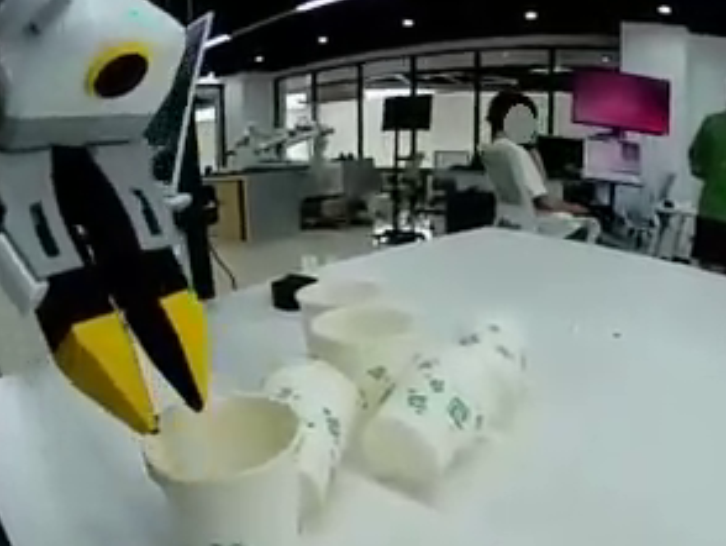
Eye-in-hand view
I need to know which is nearer the camera, the spot at pixel column 616, row 90 or the spot at pixel column 440, row 458.
Answer: spot at pixel column 440, row 458
quick check: the spot at pixel column 109, row 386 or the spot at pixel column 245, row 43 closer to cam?
Answer: spot at pixel column 109, row 386
For the spot at pixel column 317, row 92 and the spot at pixel column 342, row 184, whose distance to the camera is larger?
Answer: spot at pixel column 317, row 92
